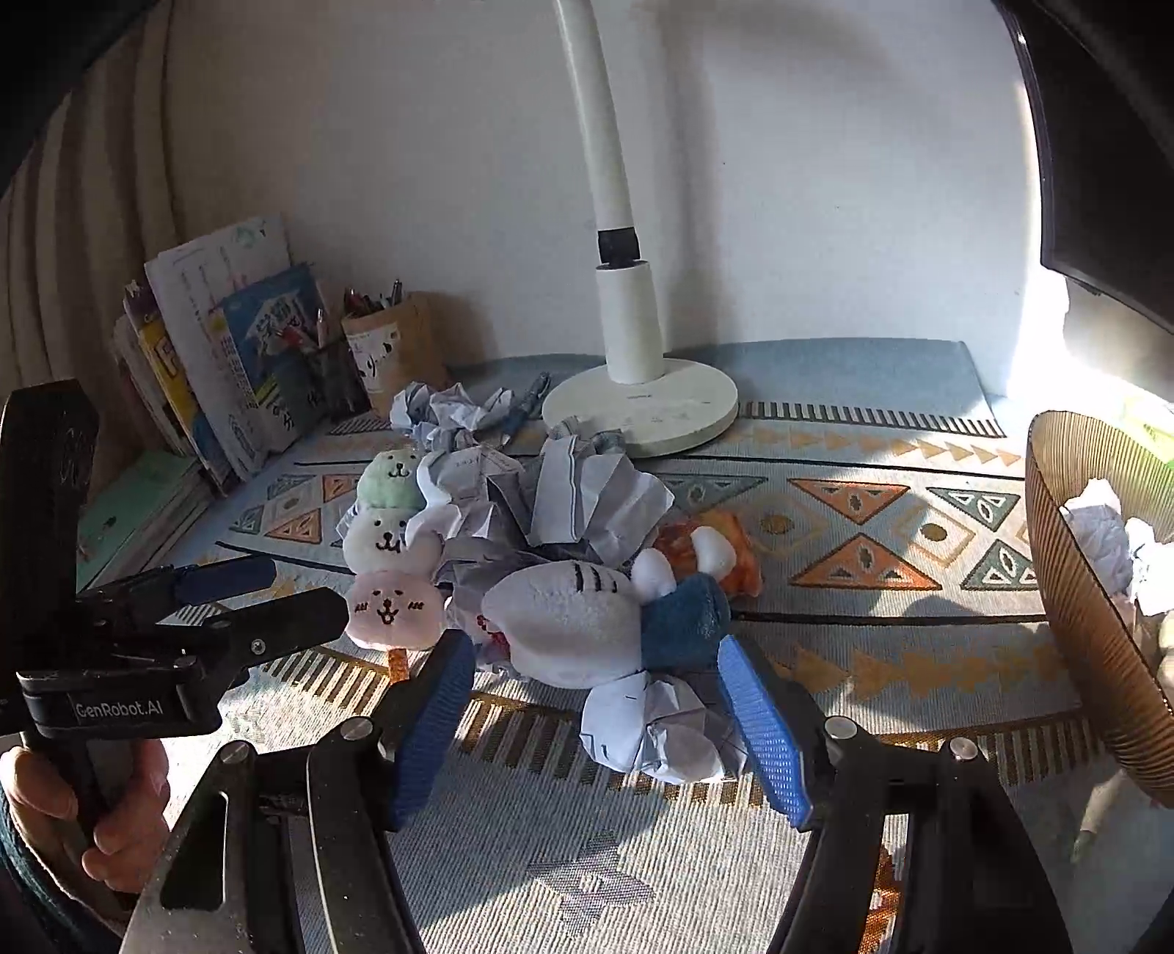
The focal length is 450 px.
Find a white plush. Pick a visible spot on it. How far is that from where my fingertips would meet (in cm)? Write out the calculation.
Where the fingertips would meet: pixel (595, 645), depth ≈ 12.9 cm
White plush: pixel (569, 617), depth ≈ 12.9 cm
Forward = object depth - fingertip depth = 12.9 - 12.9 = 0.0 cm
Right of the fingertips ≈ -0.8 cm
Down from the fingertips ≈ -0.8 cm
Straight-line distance = √(forward² + right² + down²) = √(0.0² + (-0.8)² + (-0.8)²) = 1.1 cm
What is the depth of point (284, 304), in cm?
41.0
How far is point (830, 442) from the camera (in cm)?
28.9
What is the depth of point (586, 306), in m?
0.41
